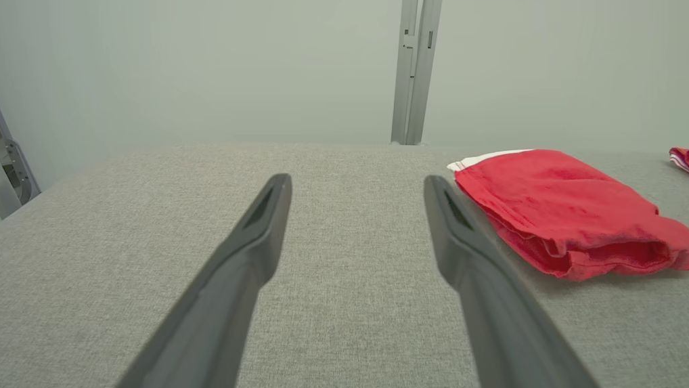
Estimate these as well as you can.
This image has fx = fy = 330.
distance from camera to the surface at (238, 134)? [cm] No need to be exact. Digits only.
82
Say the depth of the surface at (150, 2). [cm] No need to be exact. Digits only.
66
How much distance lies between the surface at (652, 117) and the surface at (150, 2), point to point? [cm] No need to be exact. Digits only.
122
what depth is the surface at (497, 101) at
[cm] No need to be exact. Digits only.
77
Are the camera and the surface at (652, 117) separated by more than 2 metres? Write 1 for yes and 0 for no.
0
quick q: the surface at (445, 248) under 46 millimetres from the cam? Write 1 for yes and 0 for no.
0
